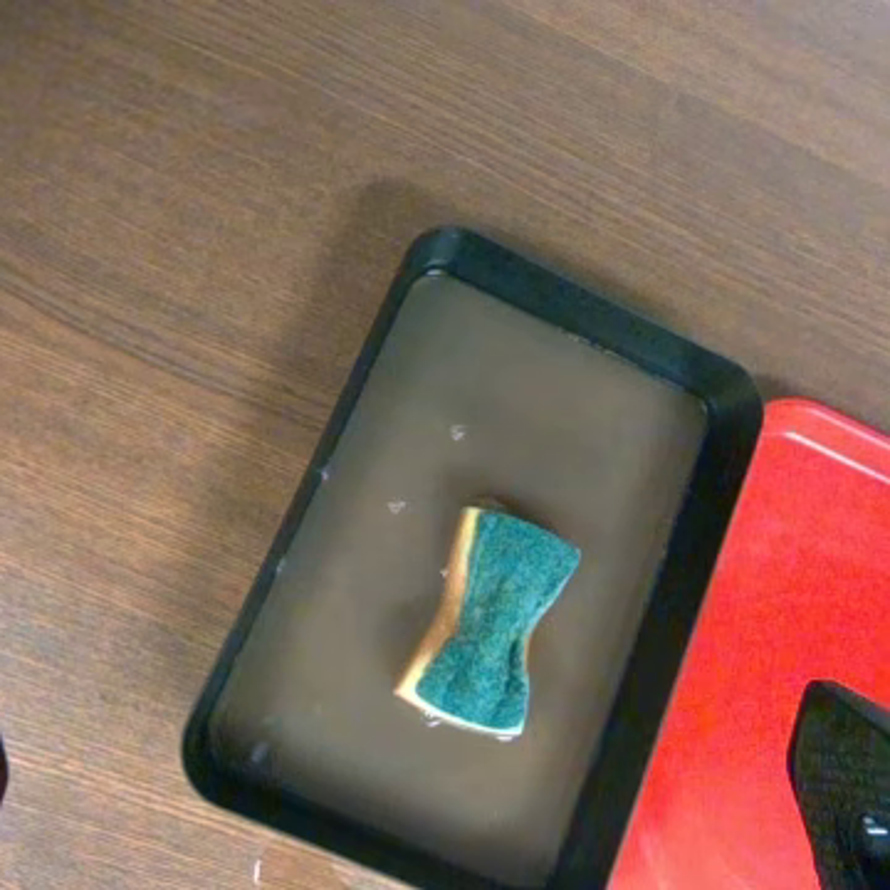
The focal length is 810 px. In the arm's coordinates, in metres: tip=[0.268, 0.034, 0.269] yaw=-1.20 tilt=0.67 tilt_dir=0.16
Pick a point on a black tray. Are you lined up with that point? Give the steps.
Black tray: pixel (453, 250)
Spot straight below the gripper: (296, 641)
Gap right in the picture ≈ 0.069 m
Gap up in the picture ≈ 0.186 m
Picture right, in the arm's axes = (cos(yaw), sin(yaw)) = (cos(-1.20), sin(-1.20)) = (0.362, -0.932)
Picture up, in the arm's axes = (-sin(yaw), cos(yaw)) = (0.932, 0.362)
Move = gap right × picture right + gap up × picture up = 0.069 × (0.362, -0.932) + 0.186 × (0.932, 0.362) = (0.198, 0.003) m
Target = tip + move = (0.268, 0.034) + (0.198, 0.003) = (0.466, 0.037) m
Distance to move = √(0.198² + 0.003²) = 0.198 m
Lined up (within 0.02 m)? 0.198 ≥ 0.02, so no
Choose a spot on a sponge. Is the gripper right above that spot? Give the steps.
Sponge: pixel (512, 559)
Spot straight below the gripper: (296, 641)
Gap right in the picture ≈ 0.096 m
Gap up in the picture ≈ 0.037 m
Picture right, in the arm's axes = (cos(yaw), sin(yaw)) = (cos(-1.20), sin(-1.20)) = (0.362, -0.932)
Picture up, in the arm's axes = (-sin(yaw), cos(yaw)) = (0.932, 0.362)
Move = gap right × picture right + gap up × picture up = 0.096 × (0.362, -0.932) + 0.037 × (0.932, 0.362) = (0.069, -0.076) m
Target = tip + move = (0.268, 0.034) + (0.069, -0.076) = (0.337, -0.042) m
Distance to move = √(0.069² + (-0.076)²) = 0.103 m
Lined up (within 0.02 m)? 0.103 ≥ 0.02, so no
